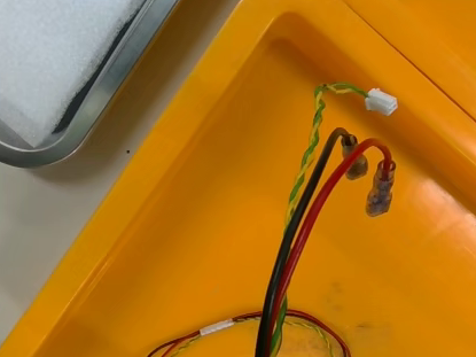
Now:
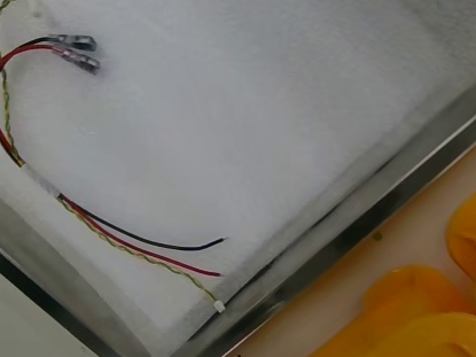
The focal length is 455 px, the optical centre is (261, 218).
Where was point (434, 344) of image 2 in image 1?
[274, 15]
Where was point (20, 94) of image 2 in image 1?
out of view
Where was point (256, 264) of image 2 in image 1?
[119, 29]
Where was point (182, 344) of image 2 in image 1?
[58, 126]
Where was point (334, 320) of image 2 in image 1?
hidden
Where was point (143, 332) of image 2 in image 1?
[18, 125]
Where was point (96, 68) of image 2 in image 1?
out of view
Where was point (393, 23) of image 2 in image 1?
out of view
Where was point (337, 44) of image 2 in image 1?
out of view
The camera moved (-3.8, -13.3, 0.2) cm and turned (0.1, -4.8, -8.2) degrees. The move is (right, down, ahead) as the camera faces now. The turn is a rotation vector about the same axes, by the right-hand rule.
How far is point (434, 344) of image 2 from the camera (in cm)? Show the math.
Same point in image 1: (274, 15)
Lens distortion: small
With the camera's turn undone = (274, 15) rotated by (-0.1, 4.8, 8.2) degrees = (341, 21)
Shift in y = 21 − 344 = -323 px
Pixels from centre = 21 − 218 = -197 px
Depth = (focal length × move down − pixels from centre × move ahead) ÷ shift = (455 × (-13.3) − (-197) × 0.2) ÷ (-323) = (-6051.5 − (-39.4)) ÷ (-323) = -6012.1 ÷ (-323) = 18.6 cm
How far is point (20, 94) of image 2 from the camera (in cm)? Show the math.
Same point in image 1: out of view, so can't triangulate
Depth ≈ 22.8 cm
